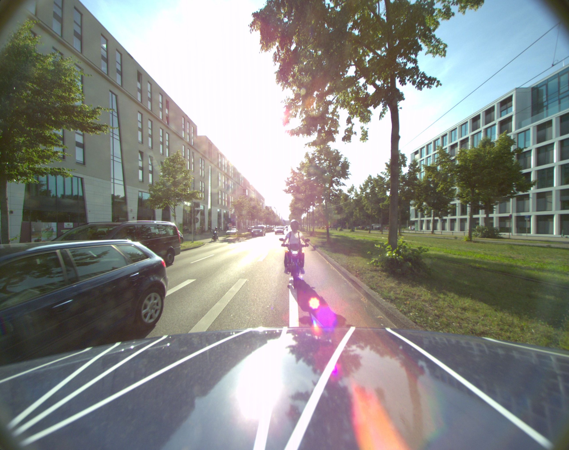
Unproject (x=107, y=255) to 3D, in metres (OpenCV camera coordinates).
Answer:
(-2.50, 0.39, 2.79)

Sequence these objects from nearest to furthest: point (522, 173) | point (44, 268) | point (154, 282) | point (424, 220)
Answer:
point (44, 268) → point (154, 282) → point (522, 173) → point (424, 220)

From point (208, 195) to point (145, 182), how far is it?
23.1 meters

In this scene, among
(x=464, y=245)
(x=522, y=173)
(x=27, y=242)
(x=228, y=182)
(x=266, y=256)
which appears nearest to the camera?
(x=266, y=256)

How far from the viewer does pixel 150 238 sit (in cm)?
778

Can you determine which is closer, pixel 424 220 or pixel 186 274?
pixel 186 274

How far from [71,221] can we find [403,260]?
29.0 meters

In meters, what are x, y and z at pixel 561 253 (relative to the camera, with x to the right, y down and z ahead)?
(13.46, 1.29, 9.75)

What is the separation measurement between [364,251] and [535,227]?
39.7 m

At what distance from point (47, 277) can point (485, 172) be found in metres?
20.8

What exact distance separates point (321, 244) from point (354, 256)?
18.7 ft

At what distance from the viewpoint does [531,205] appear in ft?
102

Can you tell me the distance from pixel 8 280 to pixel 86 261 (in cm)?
71

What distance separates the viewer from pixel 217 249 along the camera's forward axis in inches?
624

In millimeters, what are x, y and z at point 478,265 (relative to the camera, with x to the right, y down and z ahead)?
(7282, 1422, 7535)

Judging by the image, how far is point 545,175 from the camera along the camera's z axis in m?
29.5

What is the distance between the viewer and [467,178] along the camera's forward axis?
15768 millimetres

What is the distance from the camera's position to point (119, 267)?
277cm

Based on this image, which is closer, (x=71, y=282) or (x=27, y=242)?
(x=71, y=282)

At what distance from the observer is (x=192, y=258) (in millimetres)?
11559

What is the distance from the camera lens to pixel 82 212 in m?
21.2

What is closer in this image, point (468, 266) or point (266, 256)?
point (468, 266)

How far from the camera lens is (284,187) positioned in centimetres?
2569
